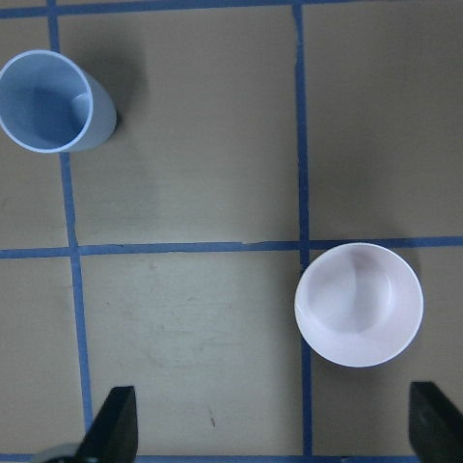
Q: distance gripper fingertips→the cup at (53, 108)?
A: 32.9 cm in a straight line.
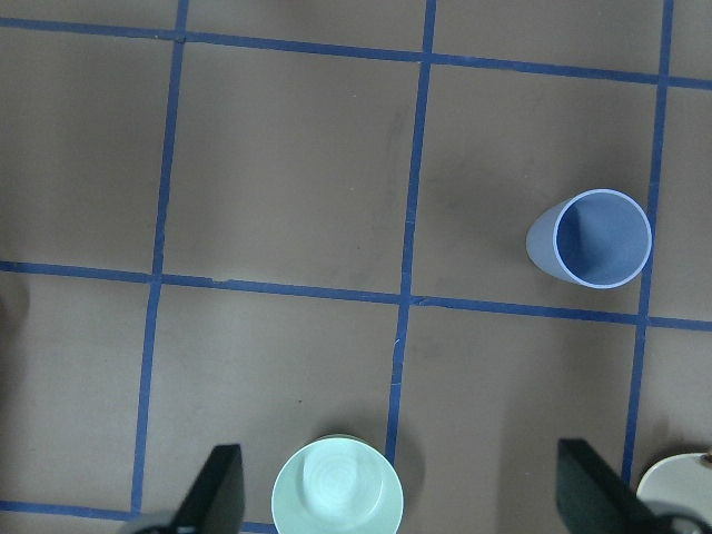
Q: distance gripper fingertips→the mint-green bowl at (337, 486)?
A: 38.6 cm in a straight line.
